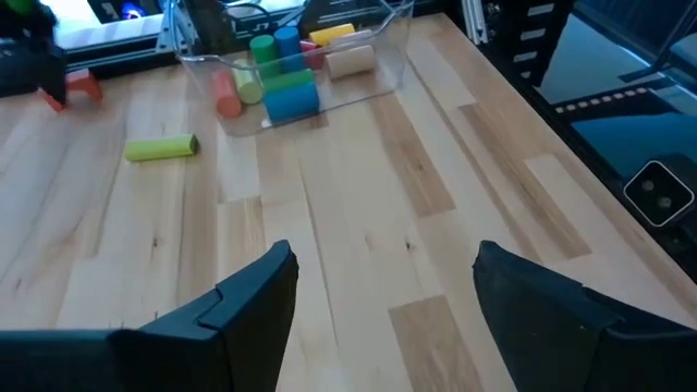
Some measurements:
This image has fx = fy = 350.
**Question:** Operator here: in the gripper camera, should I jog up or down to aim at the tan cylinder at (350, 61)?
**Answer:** up

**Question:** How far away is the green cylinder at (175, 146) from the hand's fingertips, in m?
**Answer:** 0.360 meters

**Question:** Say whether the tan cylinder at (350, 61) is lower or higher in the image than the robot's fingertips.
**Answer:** higher

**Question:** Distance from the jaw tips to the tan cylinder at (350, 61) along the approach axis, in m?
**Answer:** 0.350 meters

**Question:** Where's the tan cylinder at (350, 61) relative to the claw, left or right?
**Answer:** left

